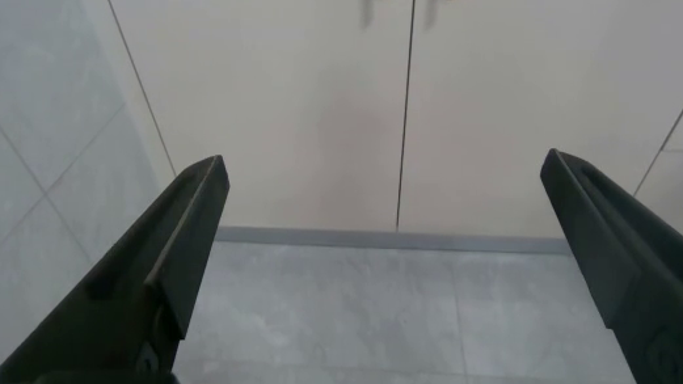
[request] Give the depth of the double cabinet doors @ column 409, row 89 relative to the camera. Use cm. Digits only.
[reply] 64.2
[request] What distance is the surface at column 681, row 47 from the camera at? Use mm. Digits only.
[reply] 566
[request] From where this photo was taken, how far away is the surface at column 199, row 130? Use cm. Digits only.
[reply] 71.7
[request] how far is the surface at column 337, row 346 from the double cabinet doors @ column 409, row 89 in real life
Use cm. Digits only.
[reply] 51.4
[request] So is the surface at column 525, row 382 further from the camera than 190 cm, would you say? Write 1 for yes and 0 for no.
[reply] 0
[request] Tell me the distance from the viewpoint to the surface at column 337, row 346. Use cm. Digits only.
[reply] 84.0
